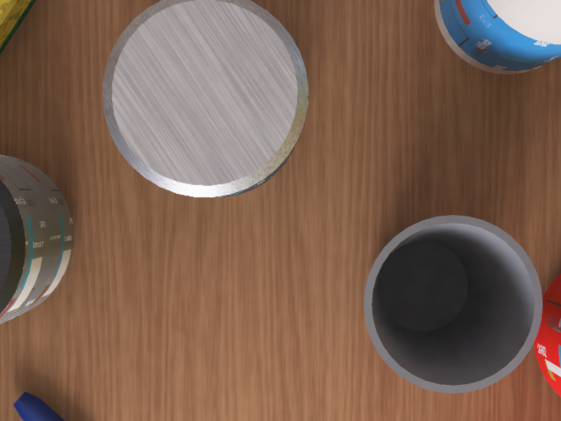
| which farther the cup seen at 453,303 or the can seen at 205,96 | The cup |
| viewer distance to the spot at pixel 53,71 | 51.0 centimetres |
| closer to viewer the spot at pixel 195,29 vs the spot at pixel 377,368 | The spot at pixel 195,29 |
